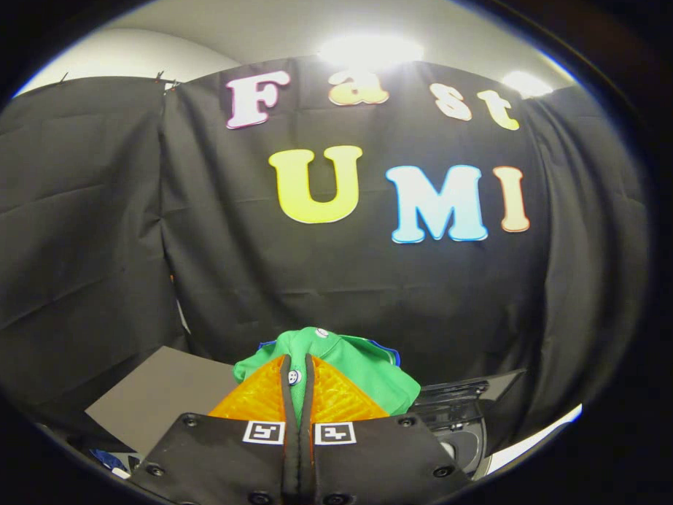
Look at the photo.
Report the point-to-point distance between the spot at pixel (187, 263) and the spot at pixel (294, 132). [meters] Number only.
0.72
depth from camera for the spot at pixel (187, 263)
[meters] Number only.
0.82
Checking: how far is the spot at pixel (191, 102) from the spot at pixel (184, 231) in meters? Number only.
0.67
